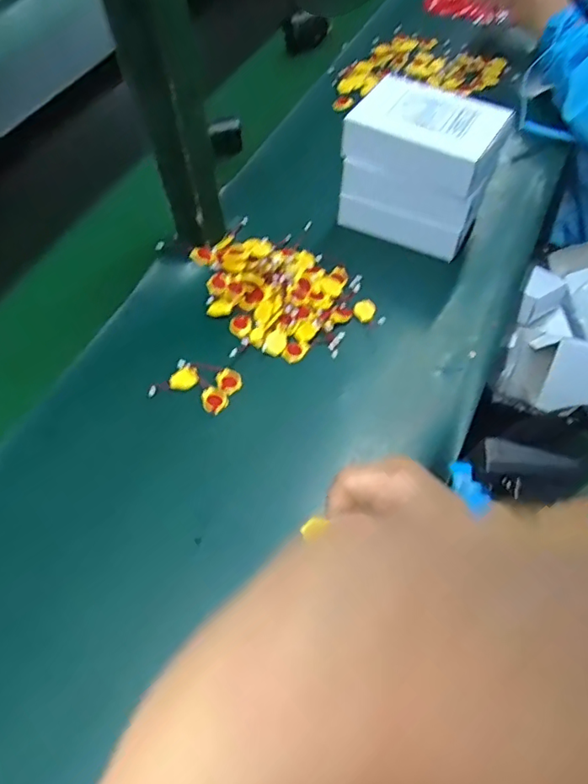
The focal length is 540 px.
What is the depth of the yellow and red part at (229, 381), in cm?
49.7
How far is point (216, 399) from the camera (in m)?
0.49
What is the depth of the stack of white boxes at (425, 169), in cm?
56.3
